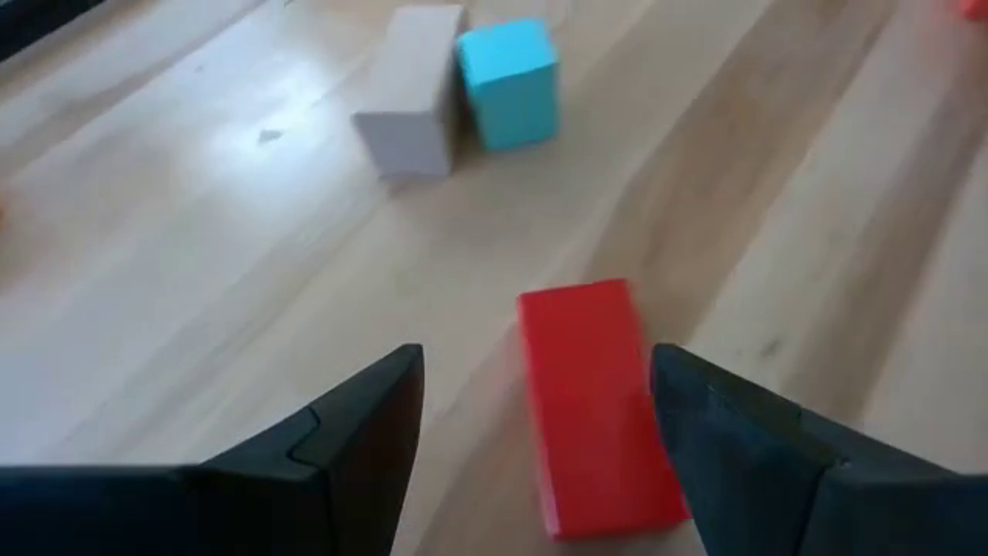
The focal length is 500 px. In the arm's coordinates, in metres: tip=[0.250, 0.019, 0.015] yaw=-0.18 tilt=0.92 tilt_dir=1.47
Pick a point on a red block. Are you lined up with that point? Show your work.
Red block: at (599, 405)
Going straight down, the gripper lands at: (545, 393)
Gap right in the image ≈ 0.013 m
Gap up in the image ≈ -0.004 m
Image right, in the arm's axes = (cos(yaw), sin(yaw)) = (cos(-0.18), sin(-0.18)) = (0.984, -0.179)
Image up, in the arm's axes = (-sin(yaw), cos(yaw)) = (0.179, 0.984)
Move = gap right * image right + gap up * image up = 0.013 * (0.984, -0.179) + (-0.004) * (0.179, 0.984) = (0.012, -0.006) m
New position = tip + move = (0.250, 0.019) + (0.012, -0.006) = (0.262, 0.013) m
Length of the move = sqrt(0.012^2 + (-0.006)^2) = 0.013 m
Lined up (within 0.02 m)? 0.013 < 0.02, so yes
